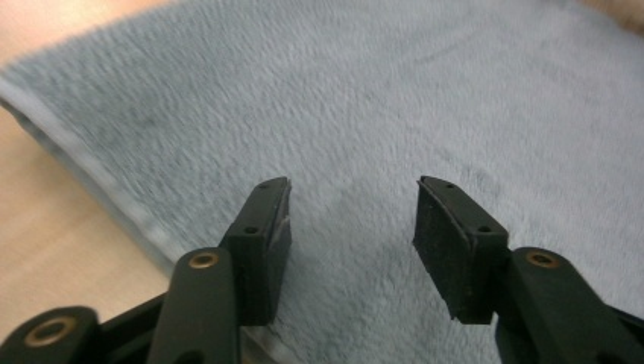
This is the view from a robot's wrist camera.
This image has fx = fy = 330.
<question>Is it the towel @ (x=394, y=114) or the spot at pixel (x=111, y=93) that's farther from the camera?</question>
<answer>The towel @ (x=394, y=114)</answer>
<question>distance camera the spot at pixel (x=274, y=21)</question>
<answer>Approx. 6.7 in</answer>
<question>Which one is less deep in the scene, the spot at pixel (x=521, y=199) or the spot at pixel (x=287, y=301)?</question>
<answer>The spot at pixel (x=287, y=301)</answer>
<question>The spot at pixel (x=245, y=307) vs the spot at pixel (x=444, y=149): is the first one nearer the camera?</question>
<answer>Yes</answer>
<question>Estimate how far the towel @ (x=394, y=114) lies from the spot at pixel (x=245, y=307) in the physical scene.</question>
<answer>Approx. 4.8 in</answer>
